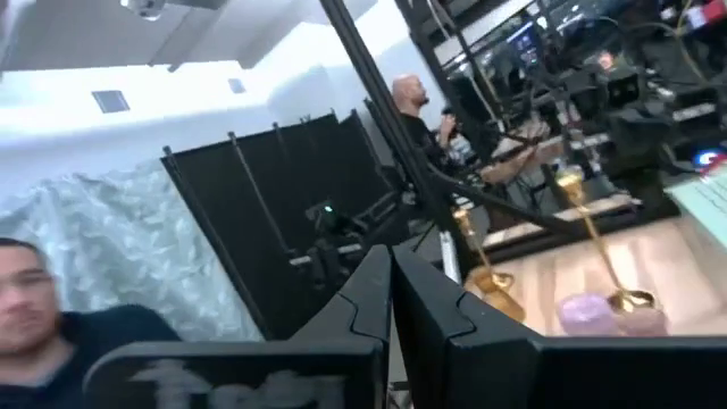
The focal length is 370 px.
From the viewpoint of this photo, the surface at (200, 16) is 120.1 in away.
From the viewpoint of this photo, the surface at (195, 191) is 95.0 in away.
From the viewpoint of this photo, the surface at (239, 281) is 93.6 in away.
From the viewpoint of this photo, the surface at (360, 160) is 160.1 in away.
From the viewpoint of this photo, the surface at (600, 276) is 21.9 in away.
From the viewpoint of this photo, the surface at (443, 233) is 31.9 in away.
